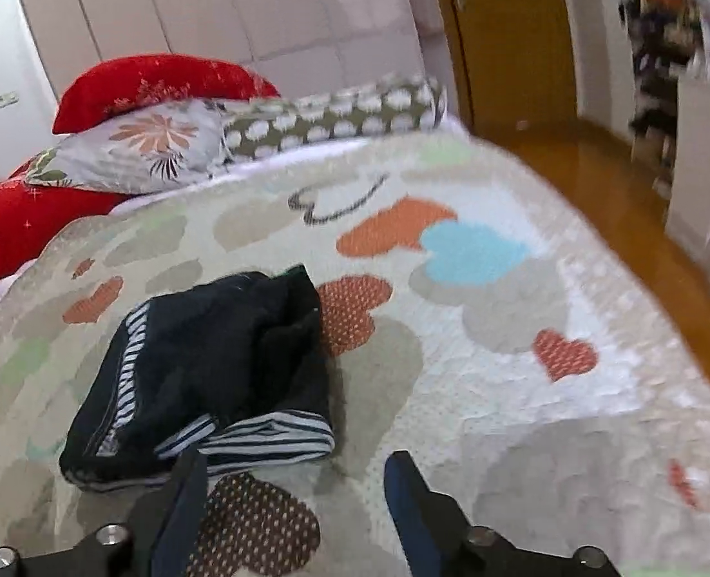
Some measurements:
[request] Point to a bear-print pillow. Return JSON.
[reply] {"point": null}
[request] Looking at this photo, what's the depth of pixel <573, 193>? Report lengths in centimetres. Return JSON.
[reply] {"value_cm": 174.7}
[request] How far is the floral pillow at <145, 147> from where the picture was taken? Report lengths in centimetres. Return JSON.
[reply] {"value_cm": 68.1}
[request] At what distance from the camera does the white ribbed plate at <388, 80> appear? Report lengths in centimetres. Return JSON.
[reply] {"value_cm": null}
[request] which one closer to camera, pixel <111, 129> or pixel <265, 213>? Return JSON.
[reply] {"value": "pixel <265, 213>"}
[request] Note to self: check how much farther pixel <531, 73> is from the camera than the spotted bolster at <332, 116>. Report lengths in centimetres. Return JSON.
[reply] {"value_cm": 172.4}
